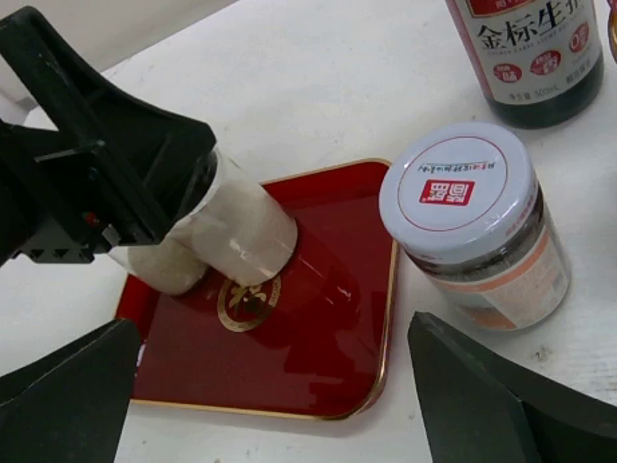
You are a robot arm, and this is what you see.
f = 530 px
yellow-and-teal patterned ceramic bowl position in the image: not visible
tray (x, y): (313, 336)
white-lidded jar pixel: (475, 222)
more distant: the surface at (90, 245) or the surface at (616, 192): the surface at (616, 192)
